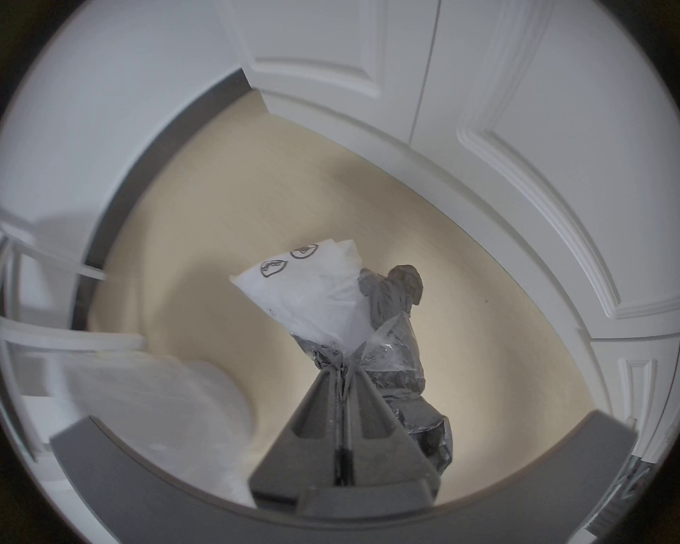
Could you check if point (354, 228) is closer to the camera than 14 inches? yep
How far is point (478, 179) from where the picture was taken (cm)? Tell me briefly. The camera is separated from point (478, 179) by 15.8 centimetres.
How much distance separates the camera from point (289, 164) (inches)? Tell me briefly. Relative to the camera, point (289, 164) sits at a depth of 12.1 inches.
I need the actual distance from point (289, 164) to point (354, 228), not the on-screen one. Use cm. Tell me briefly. Going straight from point (289, 164) to point (354, 228) covers 18.3 centimetres.
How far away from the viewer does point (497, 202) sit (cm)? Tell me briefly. The z-distance from the camera to point (497, 202) is 15.8 centimetres.
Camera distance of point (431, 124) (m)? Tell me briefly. Point (431, 124) has a depth from the camera of 0.147 metres.
